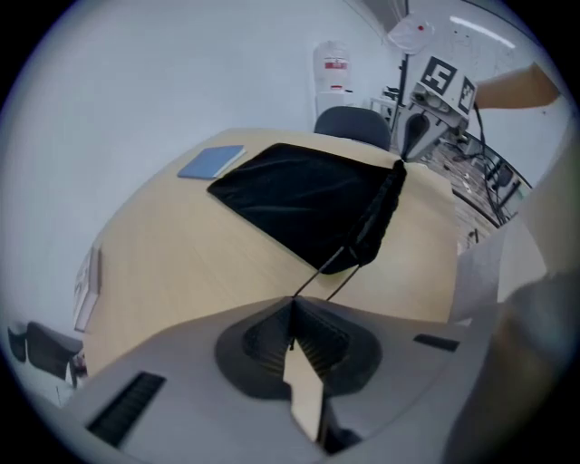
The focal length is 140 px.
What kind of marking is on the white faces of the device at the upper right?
Black-and-white square fiducial markers
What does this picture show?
A fisheye view from a gripper shows a light wooden table with a black drawstring bag and a blue book or notebook on it, with another gripper at the upper right.
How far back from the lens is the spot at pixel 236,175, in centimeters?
Around 28.6 cm.
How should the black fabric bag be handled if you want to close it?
Hold the bag steady and pull its cords gently so the opening gathers shut without tangling.
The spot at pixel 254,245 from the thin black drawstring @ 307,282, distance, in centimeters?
Around 8.7 cm.
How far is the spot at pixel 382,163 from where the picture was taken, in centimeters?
Around 25.4 cm.
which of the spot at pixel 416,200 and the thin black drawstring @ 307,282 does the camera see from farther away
The spot at pixel 416,200.
